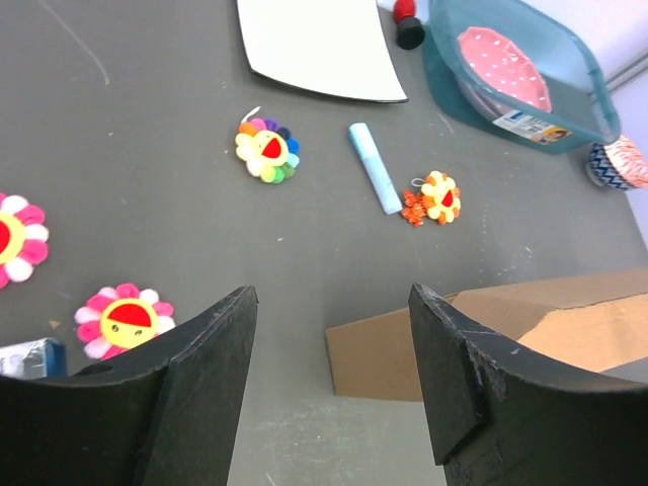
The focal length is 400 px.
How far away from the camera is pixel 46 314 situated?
288mm

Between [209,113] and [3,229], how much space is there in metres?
0.212

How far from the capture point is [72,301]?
0.980 ft

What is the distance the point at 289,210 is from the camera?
412mm

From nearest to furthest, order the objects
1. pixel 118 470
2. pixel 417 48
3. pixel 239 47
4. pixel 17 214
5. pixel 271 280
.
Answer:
pixel 118 470
pixel 17 214
pixel 271 280
pixel 239 47
pixel 417 48

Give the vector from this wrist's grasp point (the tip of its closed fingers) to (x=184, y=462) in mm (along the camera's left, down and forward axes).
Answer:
(31, 26, -68)

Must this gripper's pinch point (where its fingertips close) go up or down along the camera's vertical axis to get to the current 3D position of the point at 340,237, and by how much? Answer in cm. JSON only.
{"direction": "up", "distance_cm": 2.6}

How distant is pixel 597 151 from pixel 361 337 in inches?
23.88

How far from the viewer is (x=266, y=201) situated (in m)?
0.404

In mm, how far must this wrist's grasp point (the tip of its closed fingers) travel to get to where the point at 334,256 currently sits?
266

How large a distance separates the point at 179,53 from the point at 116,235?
0.220m

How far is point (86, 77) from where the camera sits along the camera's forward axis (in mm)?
368

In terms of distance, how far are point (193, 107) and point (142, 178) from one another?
0.328ft

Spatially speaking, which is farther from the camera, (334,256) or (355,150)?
(355,150)

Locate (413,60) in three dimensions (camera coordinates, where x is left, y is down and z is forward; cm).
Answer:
(-12.9, -28.1, 60.2)

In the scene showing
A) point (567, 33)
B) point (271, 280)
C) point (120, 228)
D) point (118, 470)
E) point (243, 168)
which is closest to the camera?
point (118, 470)

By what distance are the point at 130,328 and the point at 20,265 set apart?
8.7 cm

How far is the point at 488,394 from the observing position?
0.242 ft

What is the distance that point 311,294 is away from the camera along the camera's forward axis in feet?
1.274

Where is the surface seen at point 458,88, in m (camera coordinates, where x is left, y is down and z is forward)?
(-0.181, -0.217, 0.551)

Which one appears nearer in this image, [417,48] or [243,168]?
[243,168]

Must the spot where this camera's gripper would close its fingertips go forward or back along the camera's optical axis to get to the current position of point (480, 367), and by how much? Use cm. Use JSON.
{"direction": "back", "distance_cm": 7.1}

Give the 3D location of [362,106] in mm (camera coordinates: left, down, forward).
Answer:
(-44, -179, 516)

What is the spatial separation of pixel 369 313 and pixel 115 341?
0.232m

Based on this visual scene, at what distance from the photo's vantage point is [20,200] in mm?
290

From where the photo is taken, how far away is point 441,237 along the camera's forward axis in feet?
1.615

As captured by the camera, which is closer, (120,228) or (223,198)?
(120,228)
